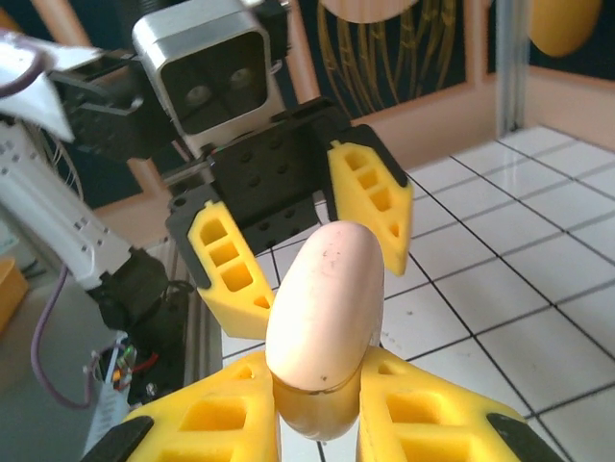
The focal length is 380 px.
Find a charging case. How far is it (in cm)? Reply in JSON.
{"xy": [323, 297], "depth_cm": 8.1}
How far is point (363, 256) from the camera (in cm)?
9.1
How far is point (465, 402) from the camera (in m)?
0.065
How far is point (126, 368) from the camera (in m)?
0.519
